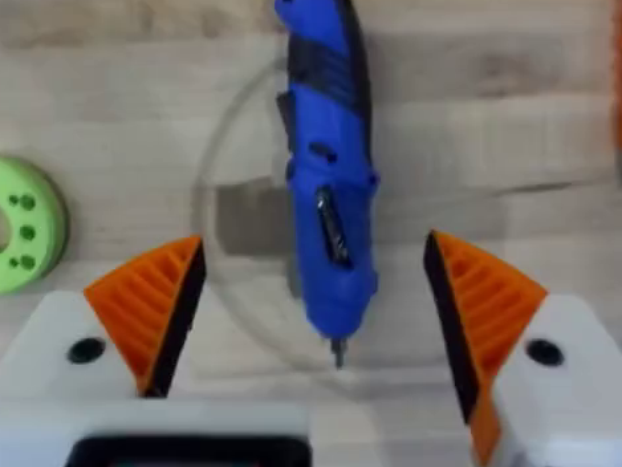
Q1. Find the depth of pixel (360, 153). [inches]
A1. 11.0 in or so.

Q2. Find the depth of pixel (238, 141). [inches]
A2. 12.3 in or so.

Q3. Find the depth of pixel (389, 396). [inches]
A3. 13.9 in or so.

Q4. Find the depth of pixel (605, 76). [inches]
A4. 12.1 in or so.

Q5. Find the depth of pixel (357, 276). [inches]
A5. 11.3 in or so.

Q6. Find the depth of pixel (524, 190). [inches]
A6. 12.7 in or so.

